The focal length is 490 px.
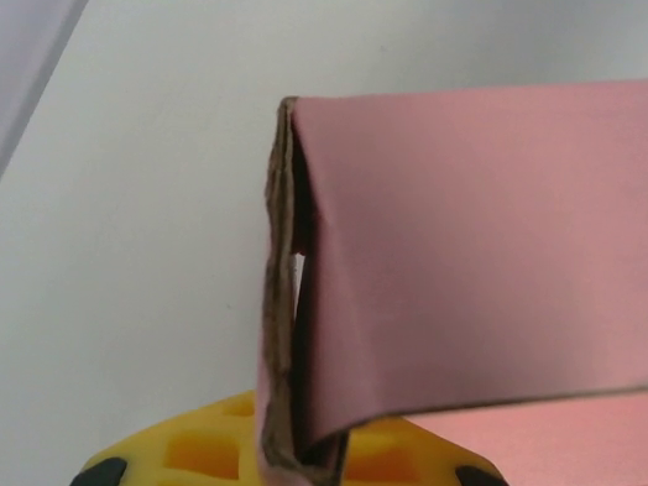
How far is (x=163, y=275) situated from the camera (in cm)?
33.6

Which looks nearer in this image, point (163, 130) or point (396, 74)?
point (396, 74)

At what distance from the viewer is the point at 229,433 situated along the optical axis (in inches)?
2.84

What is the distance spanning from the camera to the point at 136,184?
13.95 inches

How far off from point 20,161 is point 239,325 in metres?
0.255

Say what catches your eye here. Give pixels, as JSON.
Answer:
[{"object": "pink panel", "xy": [495, 257]}]

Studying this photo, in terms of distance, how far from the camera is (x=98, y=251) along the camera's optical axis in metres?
0.357

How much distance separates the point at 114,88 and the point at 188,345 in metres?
0.214

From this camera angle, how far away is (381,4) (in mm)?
312

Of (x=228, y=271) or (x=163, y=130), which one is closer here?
(x=228, y=271)

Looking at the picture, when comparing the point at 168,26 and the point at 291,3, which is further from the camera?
the point at 168,26

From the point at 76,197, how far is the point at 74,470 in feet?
0.666

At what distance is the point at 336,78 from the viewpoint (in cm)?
31.4

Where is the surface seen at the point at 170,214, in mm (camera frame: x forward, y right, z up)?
(341, -111, 20)

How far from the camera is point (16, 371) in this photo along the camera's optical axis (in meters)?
0.367

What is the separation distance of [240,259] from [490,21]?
0.691 ft

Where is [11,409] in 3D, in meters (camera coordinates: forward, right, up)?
(0.363, -0.244, -0.130)

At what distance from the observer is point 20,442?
0.356 metres
